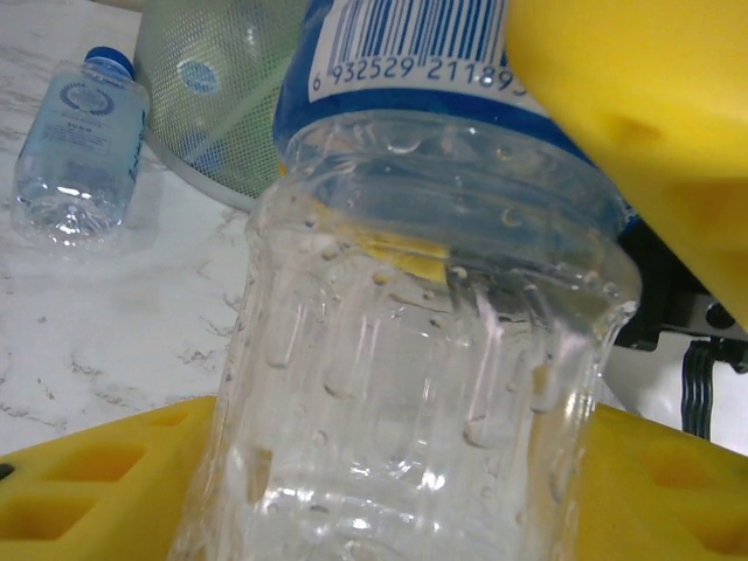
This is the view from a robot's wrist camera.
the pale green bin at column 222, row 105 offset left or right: 0.108 m to the left
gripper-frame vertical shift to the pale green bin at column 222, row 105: 0.022 m up
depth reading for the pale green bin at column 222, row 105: 0.312 m
